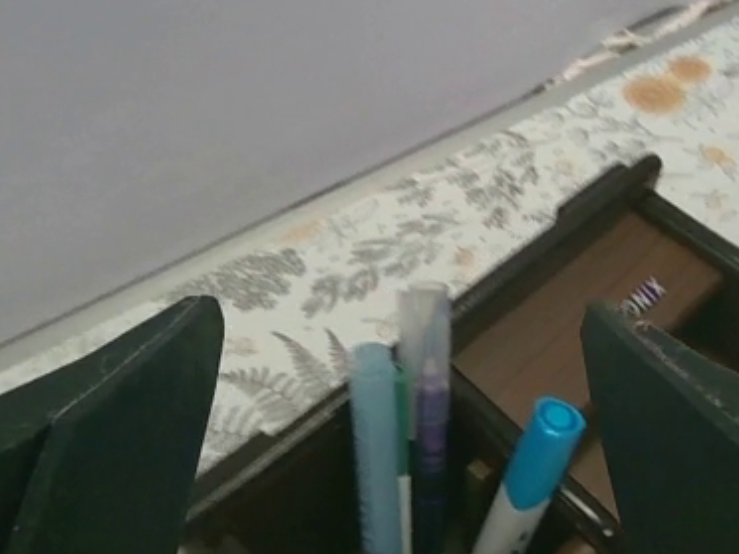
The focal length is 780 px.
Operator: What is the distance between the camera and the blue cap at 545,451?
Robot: Approximately 18.8 cm.
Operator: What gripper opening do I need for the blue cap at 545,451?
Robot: About 1.4 cm, judging by the image.
